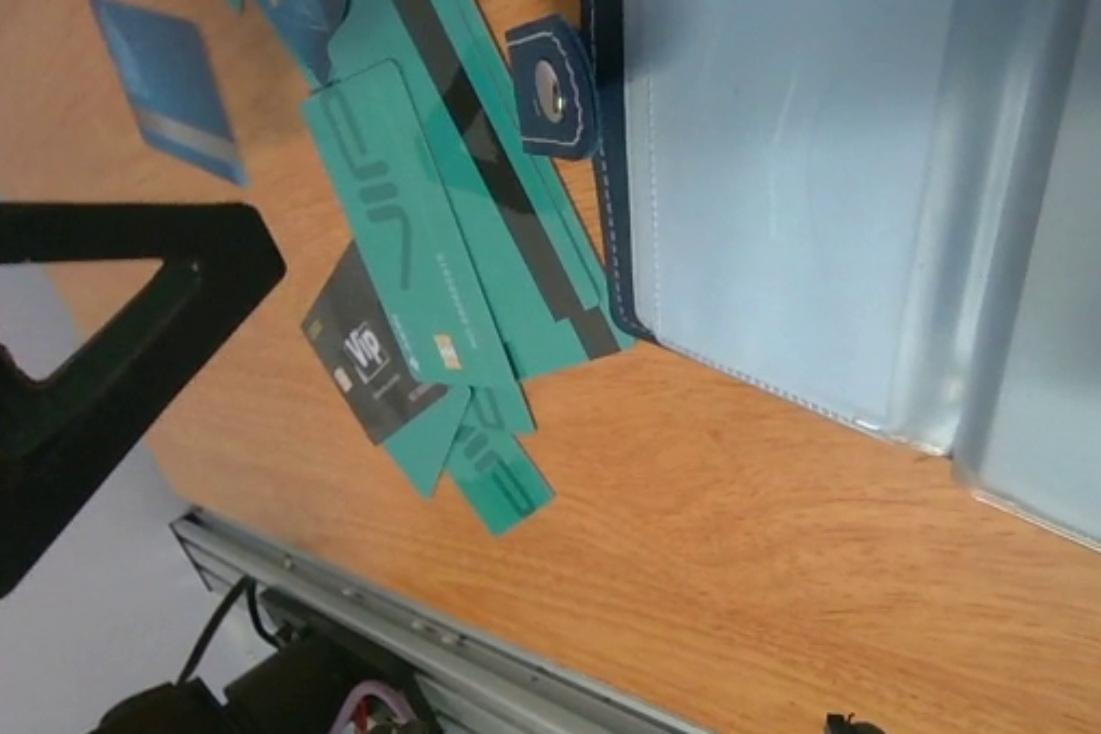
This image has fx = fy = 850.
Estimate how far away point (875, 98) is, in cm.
11.8
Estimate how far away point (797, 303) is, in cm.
14.5
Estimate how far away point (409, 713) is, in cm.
45.8
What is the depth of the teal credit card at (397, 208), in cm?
22.6
